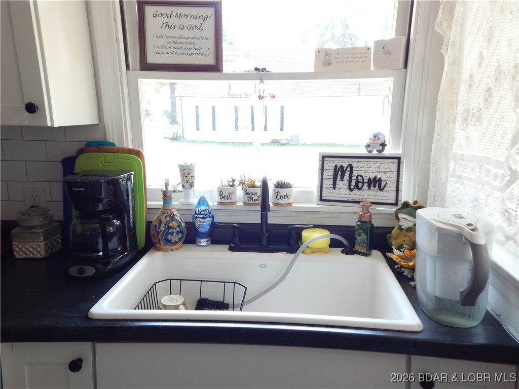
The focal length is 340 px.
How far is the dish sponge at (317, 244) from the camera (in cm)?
128.2
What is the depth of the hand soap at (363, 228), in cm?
122.8
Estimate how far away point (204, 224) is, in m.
1.297
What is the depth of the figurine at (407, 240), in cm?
111.4
